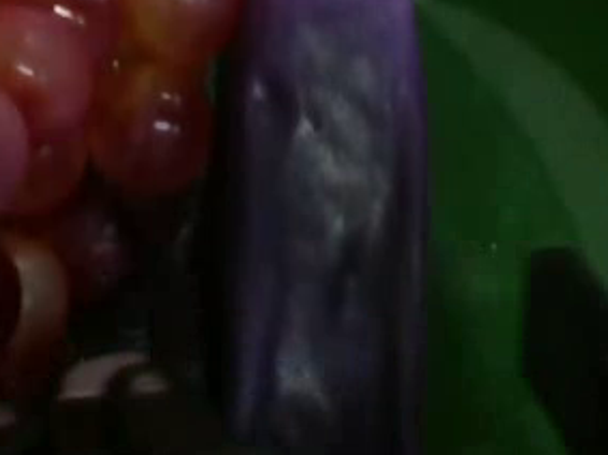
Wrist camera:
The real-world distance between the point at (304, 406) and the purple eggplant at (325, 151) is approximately 36 millimeters.
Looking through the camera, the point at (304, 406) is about 181 millimeters away.
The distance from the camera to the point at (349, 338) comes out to 184 millimeters.
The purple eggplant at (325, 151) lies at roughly 188 millimeters from the camera.
